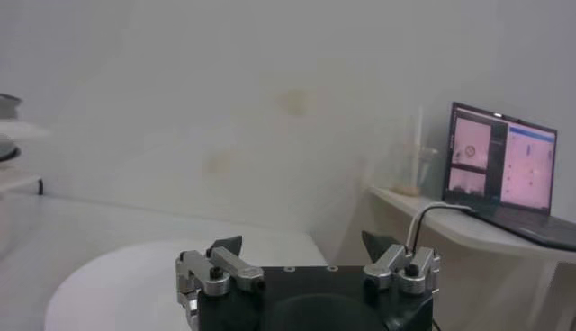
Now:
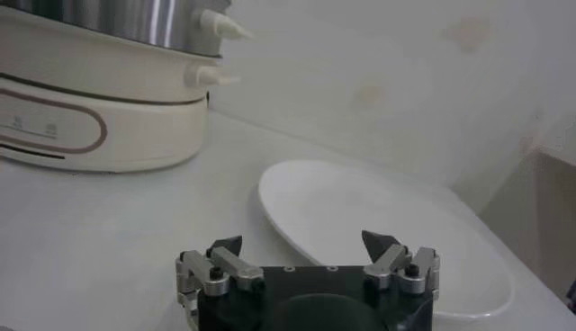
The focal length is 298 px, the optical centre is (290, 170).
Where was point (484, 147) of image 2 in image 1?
[327, 193]
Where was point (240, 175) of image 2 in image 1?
[53, 277]
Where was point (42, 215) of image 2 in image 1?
out of view
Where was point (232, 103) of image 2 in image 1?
[73, 185]
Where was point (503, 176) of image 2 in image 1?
[348, 216]
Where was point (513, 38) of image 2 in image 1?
[327, 104]
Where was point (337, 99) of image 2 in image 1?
[187, 168]
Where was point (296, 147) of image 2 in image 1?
[146, 222]
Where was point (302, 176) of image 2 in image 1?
[129, 263]
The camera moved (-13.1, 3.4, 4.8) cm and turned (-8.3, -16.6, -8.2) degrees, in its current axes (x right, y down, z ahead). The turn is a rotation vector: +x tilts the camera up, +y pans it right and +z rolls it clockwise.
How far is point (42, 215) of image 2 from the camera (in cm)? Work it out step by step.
Same point in image 1: out of view, so can't triangulate
Depth by eye ≈ 25.4 cm
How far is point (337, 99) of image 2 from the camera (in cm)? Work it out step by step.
Same point in image 1: (187, 168)
Lens distortion: small
Corrected for the turn = (187, 168) rotated by (8.3, 16.6, 8.2) degrees = (281, 117)
Parallax in x = 281 − 337 = -56 px
Pixels from centre = 281 − 290 = -9 px
Depth = (focal length × move right − pixels from centre × move ahead) / parallax = (298 × (-13.1) − (-9) × 4.8) / (-56) = (-3903.8 − (-43.2)) / (-56) = -3860.6 / (-56) = 68.9 cm
